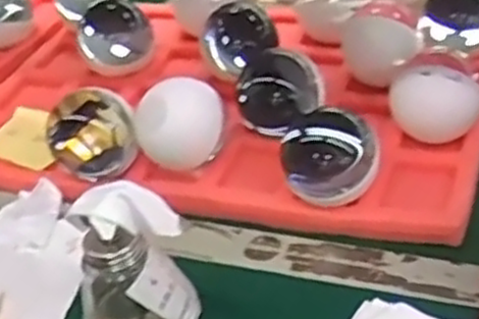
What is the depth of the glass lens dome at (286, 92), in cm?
66.0
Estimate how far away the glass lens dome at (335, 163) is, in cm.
58.8
